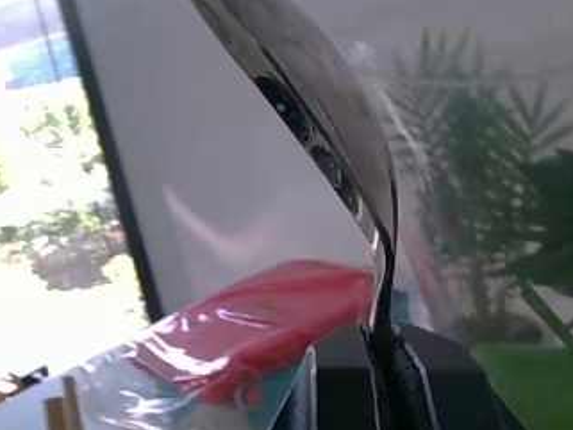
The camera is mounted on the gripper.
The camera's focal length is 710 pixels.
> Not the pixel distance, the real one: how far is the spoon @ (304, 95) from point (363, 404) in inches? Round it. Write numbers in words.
two inches
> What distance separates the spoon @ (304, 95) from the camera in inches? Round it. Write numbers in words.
four inches
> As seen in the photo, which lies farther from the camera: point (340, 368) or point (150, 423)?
point (150, 423)
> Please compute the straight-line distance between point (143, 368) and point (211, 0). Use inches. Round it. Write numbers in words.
twenty-one inches
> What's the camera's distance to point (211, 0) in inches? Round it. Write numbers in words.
four inches
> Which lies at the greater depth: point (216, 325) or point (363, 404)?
point (216, 325)
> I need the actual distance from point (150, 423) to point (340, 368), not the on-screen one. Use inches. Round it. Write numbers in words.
twenty-one inches
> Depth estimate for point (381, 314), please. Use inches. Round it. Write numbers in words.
four inches
